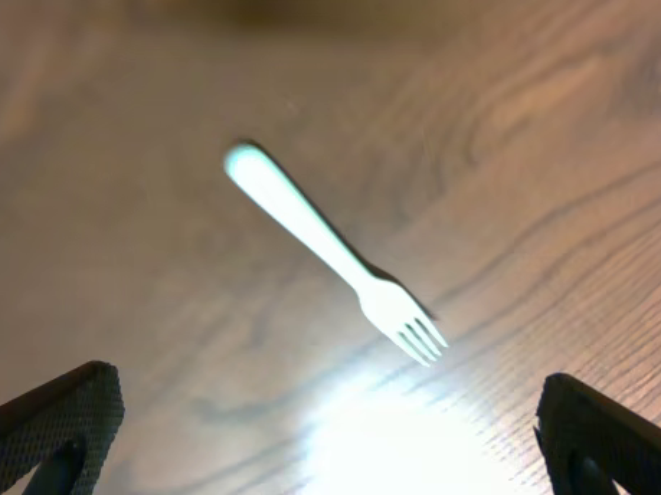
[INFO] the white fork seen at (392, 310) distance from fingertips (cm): 18.4
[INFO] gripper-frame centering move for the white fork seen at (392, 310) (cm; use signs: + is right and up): [3.8, -8.3]
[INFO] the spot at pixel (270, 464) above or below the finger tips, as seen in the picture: below
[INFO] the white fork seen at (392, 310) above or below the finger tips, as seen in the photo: above
